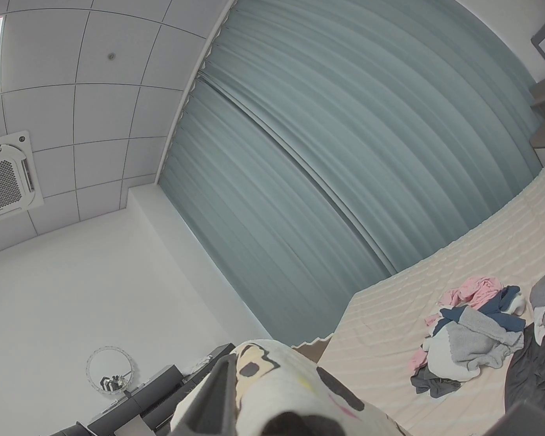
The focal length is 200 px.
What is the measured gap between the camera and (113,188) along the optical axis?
7.045 feet

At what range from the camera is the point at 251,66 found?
1.579 meters

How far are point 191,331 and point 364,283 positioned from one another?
1936 mm

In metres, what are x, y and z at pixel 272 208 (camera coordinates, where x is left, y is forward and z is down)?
(0.000, 1.862, -0.084)

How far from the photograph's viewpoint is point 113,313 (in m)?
1.605

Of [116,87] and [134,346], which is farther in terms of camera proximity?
[134,346]

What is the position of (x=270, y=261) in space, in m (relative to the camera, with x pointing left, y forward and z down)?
(0.015, 2.009, 0.433)

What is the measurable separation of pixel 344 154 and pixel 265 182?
0.712 metres

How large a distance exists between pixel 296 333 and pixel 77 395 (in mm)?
2406

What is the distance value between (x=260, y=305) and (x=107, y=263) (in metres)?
1.958

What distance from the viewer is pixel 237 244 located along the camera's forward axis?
217.3 cm

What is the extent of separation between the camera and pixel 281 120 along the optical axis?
1.592 meters

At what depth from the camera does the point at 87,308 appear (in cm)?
145.1

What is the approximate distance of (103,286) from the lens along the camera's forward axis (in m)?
1.715

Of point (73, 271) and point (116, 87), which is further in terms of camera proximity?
point (73, 271)

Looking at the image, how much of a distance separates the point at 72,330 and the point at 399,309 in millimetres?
2716

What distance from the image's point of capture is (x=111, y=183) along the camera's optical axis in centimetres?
206.3

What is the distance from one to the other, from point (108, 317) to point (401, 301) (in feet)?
8.401

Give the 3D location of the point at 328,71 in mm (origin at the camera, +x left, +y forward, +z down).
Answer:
(-429, 1317, -1047)

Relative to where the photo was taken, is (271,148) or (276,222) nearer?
(271,148)

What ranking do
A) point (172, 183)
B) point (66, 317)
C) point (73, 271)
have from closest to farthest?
point (66, 317)
point (73, 271)
point (172, 183)

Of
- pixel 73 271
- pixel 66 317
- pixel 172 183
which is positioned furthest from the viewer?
pixel 172 183

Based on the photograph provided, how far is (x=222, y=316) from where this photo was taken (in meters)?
2.072
